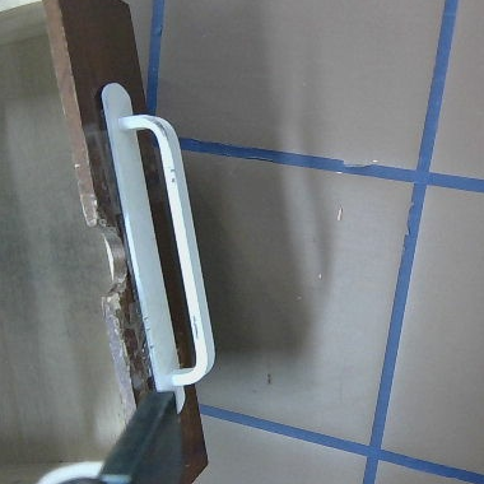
The estimate for the length of the long white bar handle is 161mm.
The camera sees the long white bar handle at a depth of 345mm.
The long white bar handle is approximately 39mm in width.
